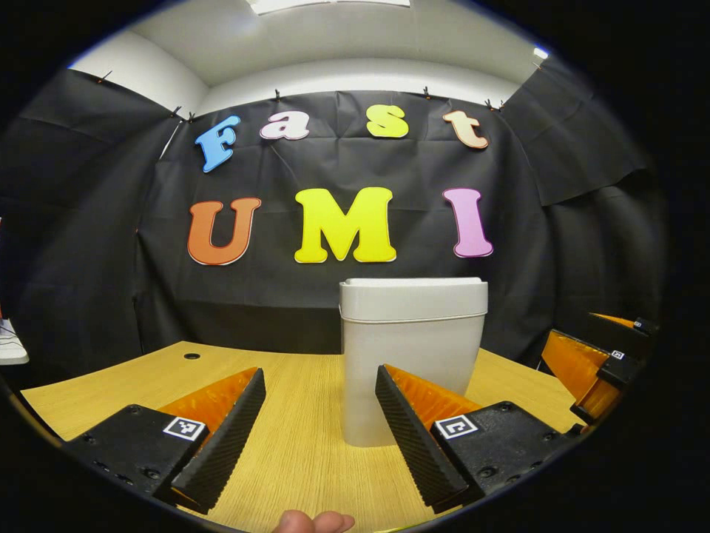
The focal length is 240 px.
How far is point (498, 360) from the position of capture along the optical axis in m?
0.59

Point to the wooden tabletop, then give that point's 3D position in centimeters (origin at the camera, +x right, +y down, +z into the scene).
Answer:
(297,444), at (-7.7, 31.9, 26.4)

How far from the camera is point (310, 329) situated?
79.0 centimetres

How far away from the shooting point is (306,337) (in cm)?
78.6

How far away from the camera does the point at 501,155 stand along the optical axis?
0.81m

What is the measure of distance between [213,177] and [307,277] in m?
0.67

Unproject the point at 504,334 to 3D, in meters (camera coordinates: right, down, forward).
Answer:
(0.630, 0.304, 0.799)

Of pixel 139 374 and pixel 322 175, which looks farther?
pixel 322 175

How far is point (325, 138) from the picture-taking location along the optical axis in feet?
2.94

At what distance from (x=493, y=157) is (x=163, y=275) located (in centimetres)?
150.9

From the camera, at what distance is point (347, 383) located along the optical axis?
26.9cm

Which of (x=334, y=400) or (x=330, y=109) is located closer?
(x=334, y=400)

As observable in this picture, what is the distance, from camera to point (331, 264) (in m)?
0.84

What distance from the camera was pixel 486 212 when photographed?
82.8 centimetres

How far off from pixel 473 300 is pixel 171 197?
44.81 inches

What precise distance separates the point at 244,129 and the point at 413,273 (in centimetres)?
106.3

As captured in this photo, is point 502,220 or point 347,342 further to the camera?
point 502,220

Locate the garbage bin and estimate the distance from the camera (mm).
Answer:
(412, 363), 259 mm

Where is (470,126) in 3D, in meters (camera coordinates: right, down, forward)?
(0.584, -0.754, 0.852)
